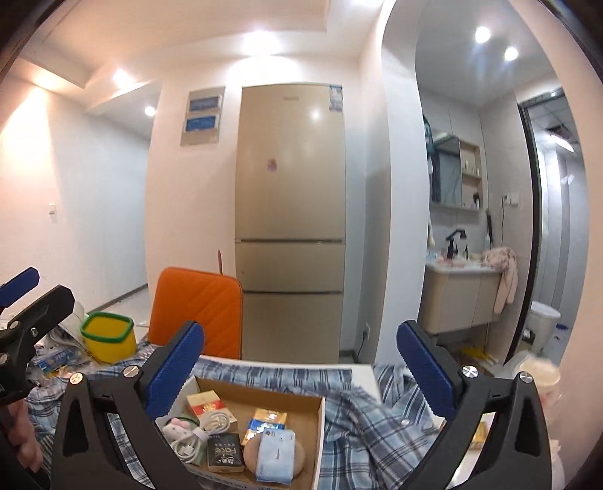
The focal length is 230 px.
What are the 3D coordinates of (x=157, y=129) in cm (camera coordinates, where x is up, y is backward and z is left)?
(101.8, -141.4, 117.0)

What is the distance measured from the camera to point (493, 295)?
1.190 metres

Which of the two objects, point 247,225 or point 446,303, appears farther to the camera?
point 446,303

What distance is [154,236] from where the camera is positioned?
1.539m

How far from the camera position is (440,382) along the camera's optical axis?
0.064 meters

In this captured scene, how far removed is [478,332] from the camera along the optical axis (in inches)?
61.69

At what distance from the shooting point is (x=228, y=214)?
1.530 meters

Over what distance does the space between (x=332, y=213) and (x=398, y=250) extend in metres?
0.417

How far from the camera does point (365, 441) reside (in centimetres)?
24.3

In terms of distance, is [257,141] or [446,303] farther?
[446,303]

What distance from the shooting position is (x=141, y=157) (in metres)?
2.638

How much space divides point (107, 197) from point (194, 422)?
3.086 metres

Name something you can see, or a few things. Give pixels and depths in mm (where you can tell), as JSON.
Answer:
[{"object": "cluttered tabletop", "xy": [362, 371], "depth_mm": 460}, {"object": "light blue tissue pack", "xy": [275, 456]}, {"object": "open cardboard box", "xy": [260, 396], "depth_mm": 341}, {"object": "bathroom vanity", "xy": [458, 298], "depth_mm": 1181}, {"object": "dark small box", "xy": [225, 456]}, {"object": "pink towel", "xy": [506, 277]}]

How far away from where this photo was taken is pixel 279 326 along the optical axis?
1105 mm

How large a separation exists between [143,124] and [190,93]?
157.0cm

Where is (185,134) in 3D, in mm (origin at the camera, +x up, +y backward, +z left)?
(911, -1431, 884)

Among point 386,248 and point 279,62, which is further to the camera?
point 279,62

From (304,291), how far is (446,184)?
139.4cm
